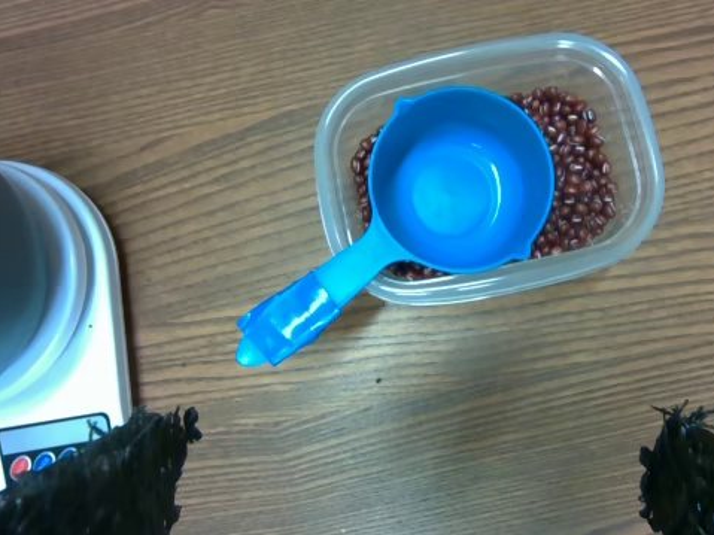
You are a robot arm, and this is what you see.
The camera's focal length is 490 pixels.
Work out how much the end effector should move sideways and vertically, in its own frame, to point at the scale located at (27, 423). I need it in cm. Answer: Left by 22.9 cm / down by 12.7 cm.
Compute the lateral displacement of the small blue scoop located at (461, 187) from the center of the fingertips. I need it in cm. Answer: Right by 2.0 cm.
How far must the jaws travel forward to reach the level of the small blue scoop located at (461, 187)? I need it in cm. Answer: ~18.5 cm.
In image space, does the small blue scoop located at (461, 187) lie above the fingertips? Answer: Yes.
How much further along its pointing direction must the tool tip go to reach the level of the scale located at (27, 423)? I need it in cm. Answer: ~14.1 cm.
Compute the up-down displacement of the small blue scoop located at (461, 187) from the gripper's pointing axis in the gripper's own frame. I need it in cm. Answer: Up by 0.1 cm.
